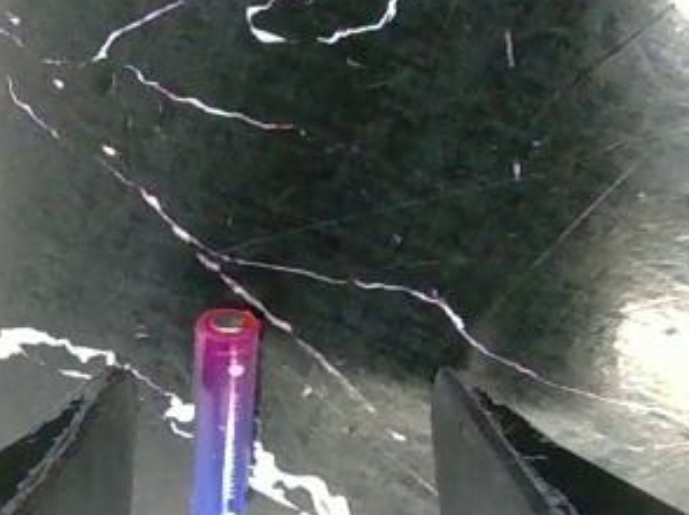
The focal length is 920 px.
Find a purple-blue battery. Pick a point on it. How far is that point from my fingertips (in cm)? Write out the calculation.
Where the fingertips would meet: pixel (288, 401), depth ≈ 14.9 cm
Purple-blue battery: pixel (223, 424), depth ≈ 15.6 cm
Ahead = object depth - fingertip depth = 15.6 - 14.9 = 0.7 cm
Right of the fingertips ≈ -1.1 cm
Down from the fingertips ≈ 0.5 cm
Total distance = sqrt(ahead^2 + right^2 + down^2) = sqrt(0.7^2 + (-1.1)^2 + 0.5^2) = 1.4 cm
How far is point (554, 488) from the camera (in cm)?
9.6
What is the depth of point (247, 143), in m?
0.14
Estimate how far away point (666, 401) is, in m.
0.15
